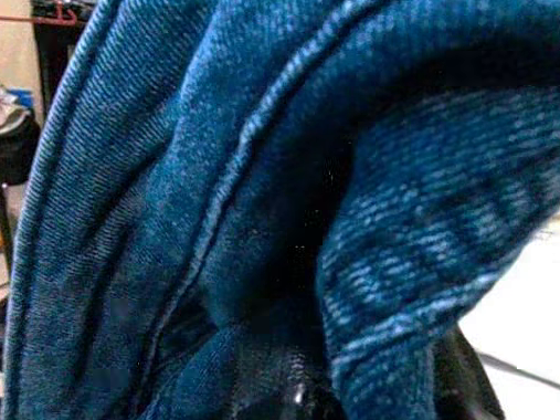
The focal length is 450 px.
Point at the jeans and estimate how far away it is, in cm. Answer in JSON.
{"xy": [284, 165], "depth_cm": 5.9}
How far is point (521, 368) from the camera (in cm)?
26.5
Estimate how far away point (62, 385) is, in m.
0.093
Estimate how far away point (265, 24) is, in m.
0.054
